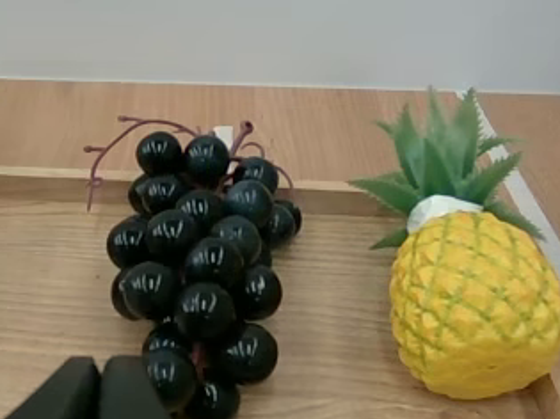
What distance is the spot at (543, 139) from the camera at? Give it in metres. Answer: The camera is 0.447 m from the spot at (543, 139).
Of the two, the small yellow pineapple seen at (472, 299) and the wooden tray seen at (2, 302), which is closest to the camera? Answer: The small yellow pineapple, I think.
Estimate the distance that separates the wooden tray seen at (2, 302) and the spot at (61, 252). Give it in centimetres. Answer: 3.9 cm
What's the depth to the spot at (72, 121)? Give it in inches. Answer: Around 16.8 in.
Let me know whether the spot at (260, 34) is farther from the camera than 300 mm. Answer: yes
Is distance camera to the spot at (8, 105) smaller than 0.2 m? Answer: no
